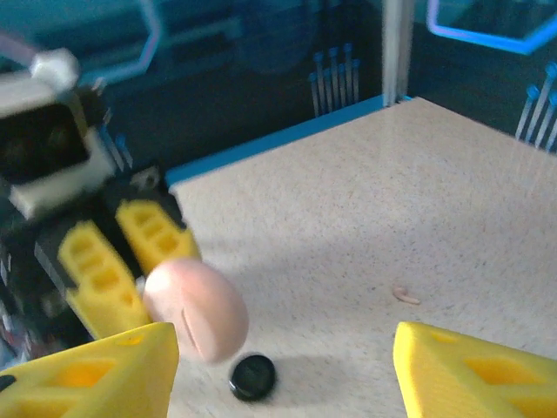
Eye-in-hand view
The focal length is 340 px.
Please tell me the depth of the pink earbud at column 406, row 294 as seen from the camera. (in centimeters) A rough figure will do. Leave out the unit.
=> 41
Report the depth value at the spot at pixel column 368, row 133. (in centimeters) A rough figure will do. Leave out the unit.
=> 71
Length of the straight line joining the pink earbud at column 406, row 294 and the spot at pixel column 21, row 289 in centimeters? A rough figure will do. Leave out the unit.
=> 37
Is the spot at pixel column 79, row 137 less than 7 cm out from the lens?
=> no
